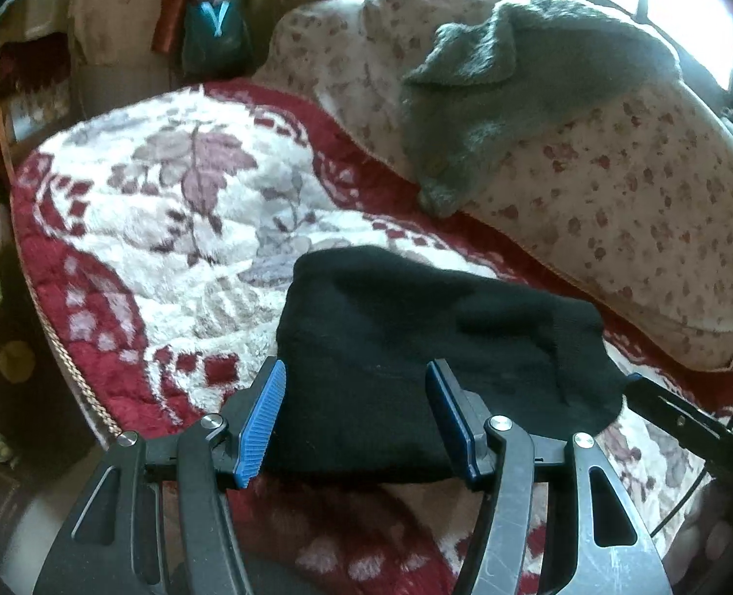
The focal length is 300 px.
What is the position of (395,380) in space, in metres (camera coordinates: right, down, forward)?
(0.016, 0.045, 0.160)

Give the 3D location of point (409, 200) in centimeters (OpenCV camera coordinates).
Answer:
(6.9, -15.2, 45.5)

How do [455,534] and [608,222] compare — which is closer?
[455,534]

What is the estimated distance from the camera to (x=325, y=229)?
14.82 inches

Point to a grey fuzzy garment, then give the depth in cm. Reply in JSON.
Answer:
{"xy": [519, 87], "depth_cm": 35.9}

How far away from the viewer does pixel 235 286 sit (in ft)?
0.88

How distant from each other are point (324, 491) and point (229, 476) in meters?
0.12

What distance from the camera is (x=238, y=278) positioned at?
10.89 inches

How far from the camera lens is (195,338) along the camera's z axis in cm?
22.1

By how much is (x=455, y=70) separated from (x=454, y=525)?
0.57 m

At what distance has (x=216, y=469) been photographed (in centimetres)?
6.1

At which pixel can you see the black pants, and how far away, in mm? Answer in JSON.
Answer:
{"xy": [407, 355], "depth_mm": 175}

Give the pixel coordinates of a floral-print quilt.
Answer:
[627,209]

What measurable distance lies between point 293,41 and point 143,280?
641 millimetres

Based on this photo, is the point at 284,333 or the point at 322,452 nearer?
the point at 322,452

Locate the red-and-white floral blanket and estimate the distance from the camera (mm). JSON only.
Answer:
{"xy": [163, 209], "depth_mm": 240}

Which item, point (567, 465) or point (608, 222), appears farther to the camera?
point (608, 222)

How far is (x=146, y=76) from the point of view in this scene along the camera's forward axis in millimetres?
655

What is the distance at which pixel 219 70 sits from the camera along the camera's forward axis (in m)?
0.62

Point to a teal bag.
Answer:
(217,28)

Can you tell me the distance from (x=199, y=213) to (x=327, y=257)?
0.18 metres

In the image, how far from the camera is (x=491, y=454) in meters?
0.07
